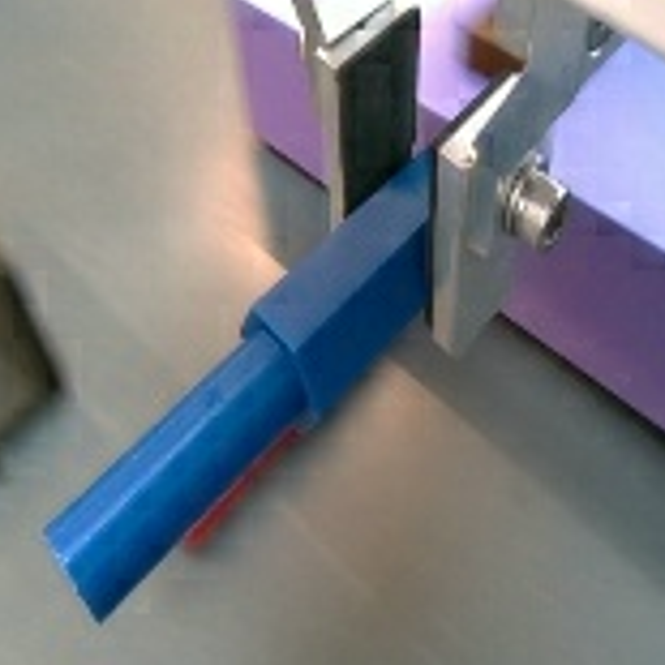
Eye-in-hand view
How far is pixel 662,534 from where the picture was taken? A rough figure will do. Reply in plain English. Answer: Approximately 195 millimeters.
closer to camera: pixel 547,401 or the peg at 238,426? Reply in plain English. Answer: Pretty sure it's the peg at 238,426.
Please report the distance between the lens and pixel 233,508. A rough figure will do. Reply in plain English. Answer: The depth is 213 millimeters.
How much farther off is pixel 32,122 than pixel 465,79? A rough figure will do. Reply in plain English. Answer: I'd say 106 millimeters.
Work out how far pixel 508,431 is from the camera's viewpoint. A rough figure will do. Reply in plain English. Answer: I'd estimate 219 millimeters.
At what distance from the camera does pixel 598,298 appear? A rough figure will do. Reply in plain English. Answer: About 205 millimeters.
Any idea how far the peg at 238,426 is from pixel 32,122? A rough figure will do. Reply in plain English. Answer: About 265 millimeters, straight-line.
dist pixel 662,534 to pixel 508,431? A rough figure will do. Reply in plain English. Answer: approx 53 millimeters
